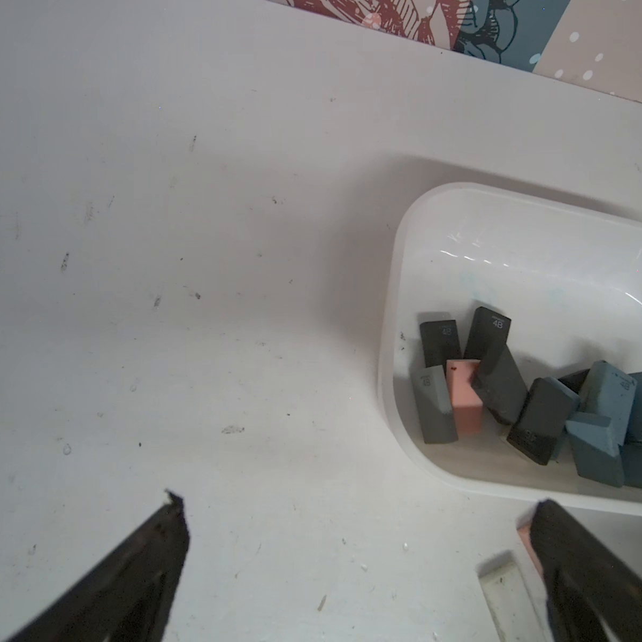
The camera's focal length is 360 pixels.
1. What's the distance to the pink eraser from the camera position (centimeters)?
~23.3 centimeters
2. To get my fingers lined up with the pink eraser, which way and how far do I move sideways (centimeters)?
right by 7.4 centimeters
